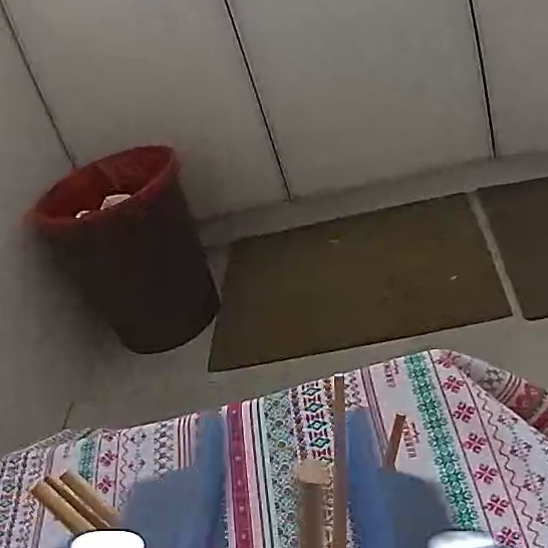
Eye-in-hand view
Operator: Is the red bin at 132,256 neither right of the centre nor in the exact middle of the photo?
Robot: yes
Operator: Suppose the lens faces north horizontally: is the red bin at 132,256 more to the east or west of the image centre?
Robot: west
